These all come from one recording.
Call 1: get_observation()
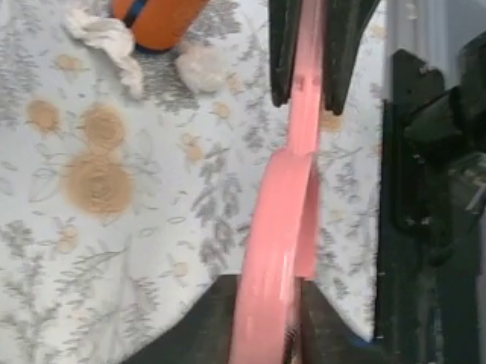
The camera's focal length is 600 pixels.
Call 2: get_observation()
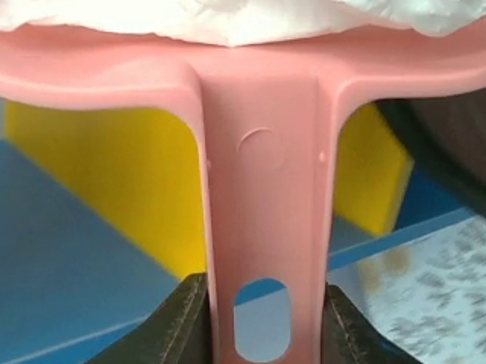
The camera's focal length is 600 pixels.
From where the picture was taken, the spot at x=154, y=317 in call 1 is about 37.7cm away.
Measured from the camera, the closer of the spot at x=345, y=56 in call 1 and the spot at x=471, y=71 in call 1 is the spot at x=345, y=56 in call 1.
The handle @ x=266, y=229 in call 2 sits 12.0cm from the camera.
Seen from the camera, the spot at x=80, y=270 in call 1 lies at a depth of 36.5cm.
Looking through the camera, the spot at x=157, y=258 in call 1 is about 39.4cm away.
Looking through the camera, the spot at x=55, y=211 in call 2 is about 30.0cm away.
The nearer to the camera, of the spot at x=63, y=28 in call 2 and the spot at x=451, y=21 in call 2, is the spot at x=451, y=21 in call 2.
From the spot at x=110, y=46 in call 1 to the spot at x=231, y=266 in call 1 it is 17.1cm.
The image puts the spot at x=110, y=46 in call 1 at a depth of 41.0cm.
